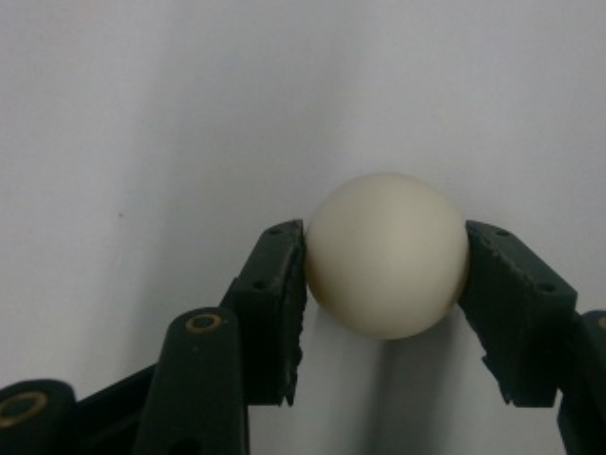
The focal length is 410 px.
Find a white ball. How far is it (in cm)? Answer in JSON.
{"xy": [385, 262], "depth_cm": 7.5}
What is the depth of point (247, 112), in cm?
13.4
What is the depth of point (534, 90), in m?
0.124
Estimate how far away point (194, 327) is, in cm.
6.7
